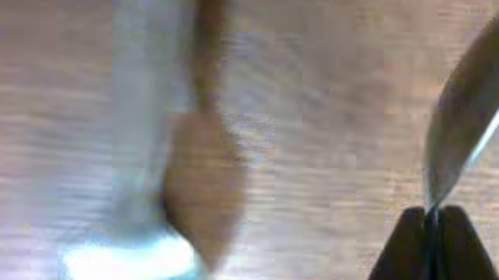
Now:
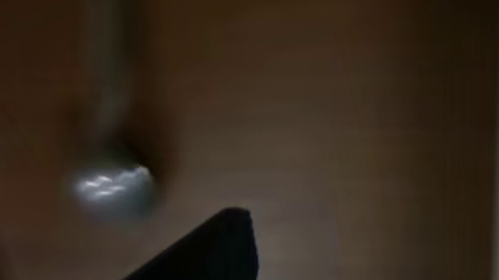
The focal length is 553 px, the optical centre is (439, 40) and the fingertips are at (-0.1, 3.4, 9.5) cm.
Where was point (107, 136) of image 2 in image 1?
[133, 185]
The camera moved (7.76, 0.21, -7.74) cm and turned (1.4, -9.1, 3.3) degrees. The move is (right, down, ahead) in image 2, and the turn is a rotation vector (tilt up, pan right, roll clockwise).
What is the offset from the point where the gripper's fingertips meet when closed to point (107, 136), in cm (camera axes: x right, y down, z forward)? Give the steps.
Same point in image 1: (133, 185)
Lens distortion: small
Corrected for the turn = (133, 185) rotated by (-1.4, 9.1, -3.3) degrees = (246, 203)
Shift in x = 246 - 107 = 139 px
Pixels from centre = 246 - 439 = -193 px
Depth = (focal length * move right - pixels from centre * move ahead) / shift = (553 * 7.76 - (-193) * (-7.74)) / 139 = (4291.28 - 1493.82) / 139 = 2797.46 / 139 = 20.1 cm
Right of the camera = (x - centre x) * depth / focal length = (107 - 439) * 20.1 / 553 = -12.1 cm
Down from the camera = (y - centre y) * depth / focal length = (136 - 40) * 20.1 / 553 = 3.5 cm
From the fingertips = (right, down, depth) - fingertips = (-12.1, 3.5, 20.1) - (-0.1, 3.4, 9.5) = (-12.0, 0.1, 10.6) cm
Between the fingers? no
